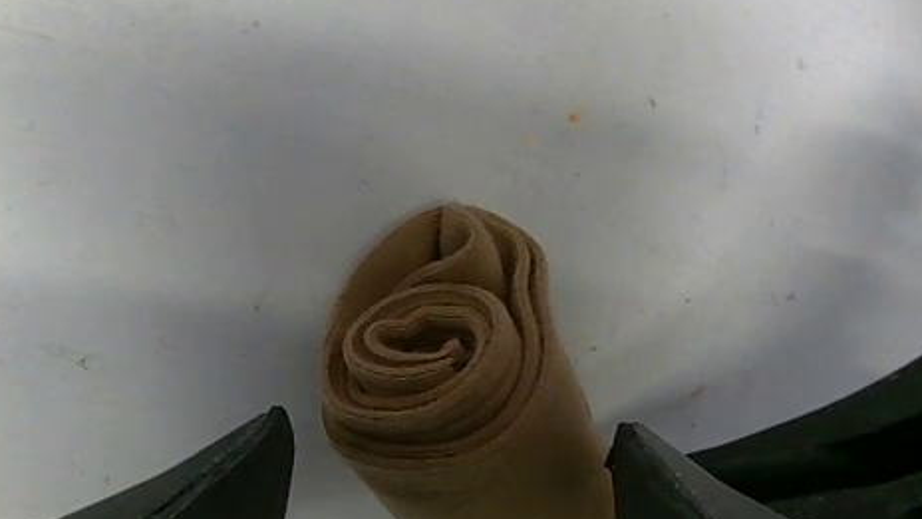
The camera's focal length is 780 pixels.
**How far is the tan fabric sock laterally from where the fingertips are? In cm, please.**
0.1 right

